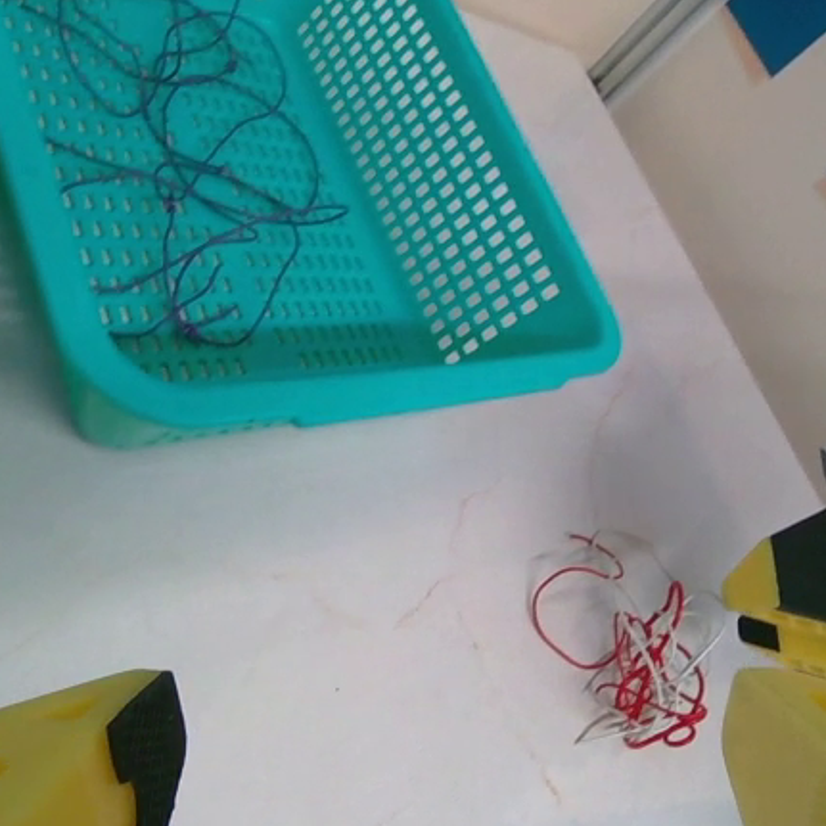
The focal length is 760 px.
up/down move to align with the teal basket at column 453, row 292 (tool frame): 0.04 m down.
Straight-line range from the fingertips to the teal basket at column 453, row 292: 0.34 m.
